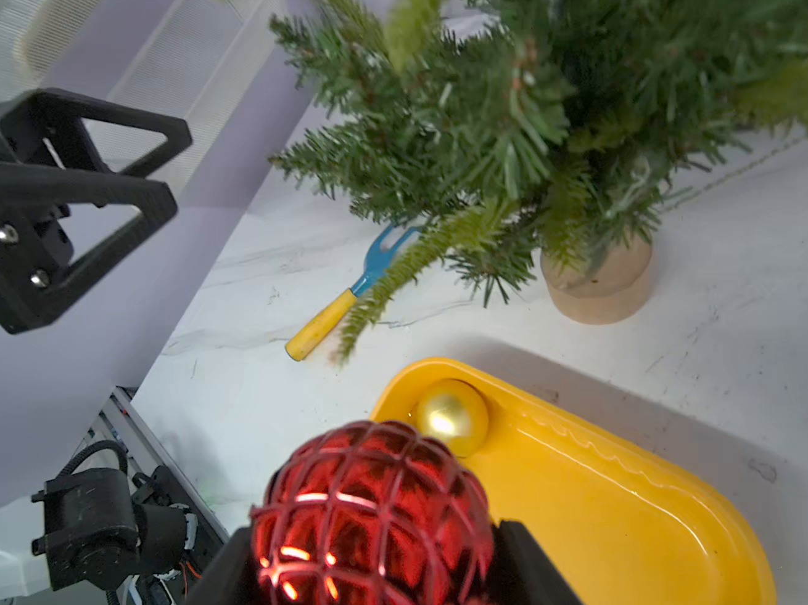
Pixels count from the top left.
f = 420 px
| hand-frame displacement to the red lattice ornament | left: 0.1 cm, up: 2.4 cm and back: 1.5 cm |
